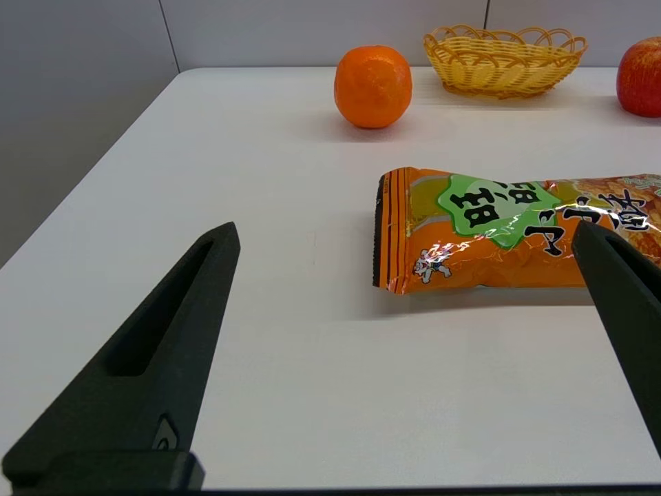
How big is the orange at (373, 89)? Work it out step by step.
Actual span ~ 7.5 cm
Edges: (373, 45), (373, 129)
Apparent span = 129 - 45 = 84 px
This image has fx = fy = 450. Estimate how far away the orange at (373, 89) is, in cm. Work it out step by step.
Depth = focal length * actual span / apparent span = 450 * 7.5 / 84 = 40.2 cm
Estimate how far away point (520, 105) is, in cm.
50.0
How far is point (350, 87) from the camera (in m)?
0.408
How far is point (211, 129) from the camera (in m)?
0.453
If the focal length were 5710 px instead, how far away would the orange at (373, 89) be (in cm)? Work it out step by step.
Depth = focal length * actual span / apparent span = 5710 * 7.5 / 84 = 509.8 cm
